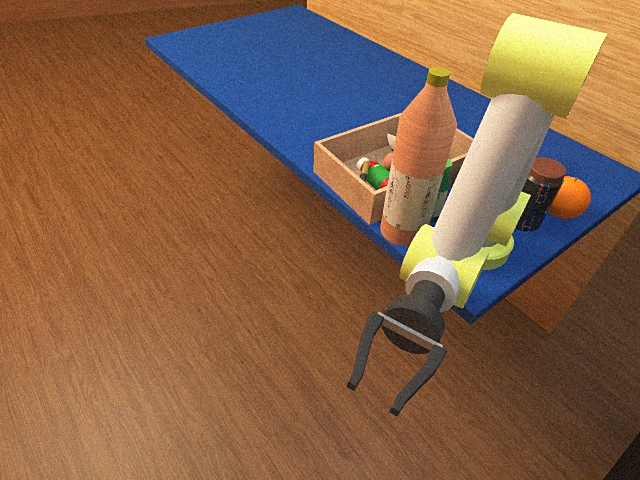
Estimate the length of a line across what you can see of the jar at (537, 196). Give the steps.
Real size ≈ 13.9 cm
Edges: (522, 230), (553, 160)
Size in the image = √((553 − 522)² + (230 − 160)²) = 77 px
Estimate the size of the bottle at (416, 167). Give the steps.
Real size ≈ 31.2 cm
Edges: (397, 244), (441, 67)
Size in the image = √((441 − 397)² + (244 − 67)²) = 182 px
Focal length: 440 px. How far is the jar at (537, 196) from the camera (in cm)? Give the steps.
Distance from the camera = focal length × real size / size in the image = 440 × 13.9 / 77 = 79.4 cm
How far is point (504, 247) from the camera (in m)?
0.77
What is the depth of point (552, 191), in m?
0.77
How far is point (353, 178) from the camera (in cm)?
83.6
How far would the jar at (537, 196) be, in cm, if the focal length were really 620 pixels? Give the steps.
Distance from the camera = focal length × real size / size in the image = 620 × 13.9 / 77 = 111.9 cm
